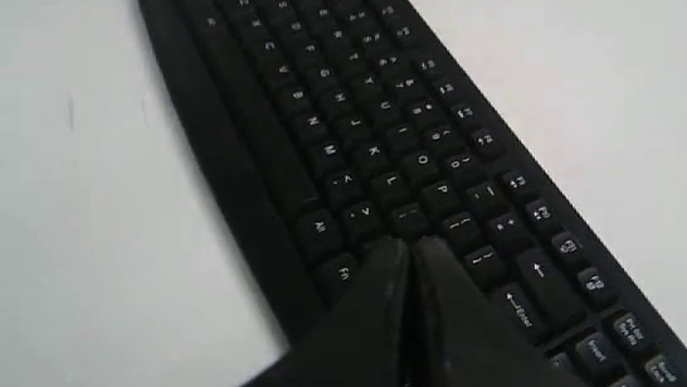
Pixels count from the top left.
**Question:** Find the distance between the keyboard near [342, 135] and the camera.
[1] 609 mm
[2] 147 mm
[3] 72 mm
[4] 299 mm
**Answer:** [4] 299 mm

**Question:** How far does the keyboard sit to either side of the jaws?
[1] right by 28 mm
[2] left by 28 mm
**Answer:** [2] left by 28 mm

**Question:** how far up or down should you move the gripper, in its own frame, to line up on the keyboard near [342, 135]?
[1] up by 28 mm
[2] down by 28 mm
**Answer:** [2] down by 28 mm

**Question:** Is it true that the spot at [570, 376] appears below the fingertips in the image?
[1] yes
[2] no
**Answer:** [1] yes

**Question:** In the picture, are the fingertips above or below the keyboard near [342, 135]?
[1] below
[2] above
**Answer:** [1] below

